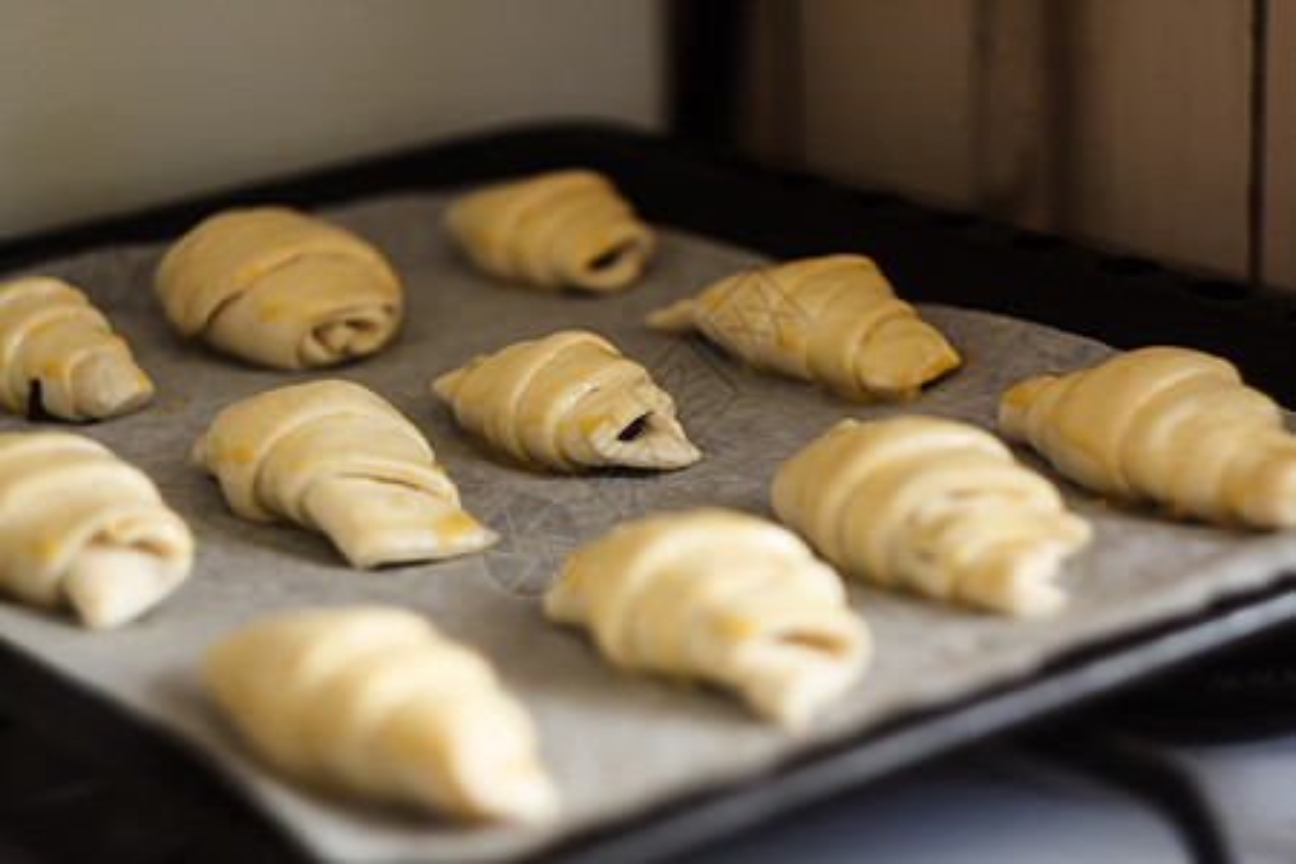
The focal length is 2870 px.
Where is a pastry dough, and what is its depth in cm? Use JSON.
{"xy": [381, 712], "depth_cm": 67.8}
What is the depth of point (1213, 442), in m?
0.796
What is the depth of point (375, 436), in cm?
86.4
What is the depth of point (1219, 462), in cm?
79.2
